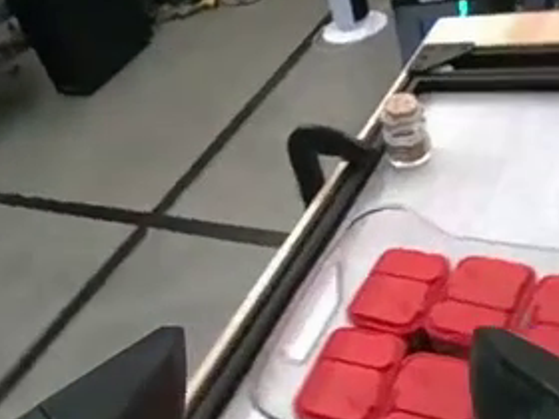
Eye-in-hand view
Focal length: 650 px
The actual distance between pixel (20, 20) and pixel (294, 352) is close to 338.0 centimetres.
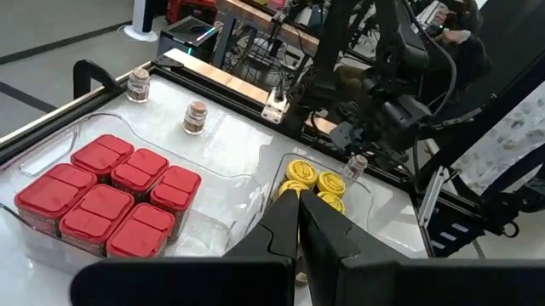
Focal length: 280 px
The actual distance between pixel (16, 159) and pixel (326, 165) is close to 57.2 centimetres.
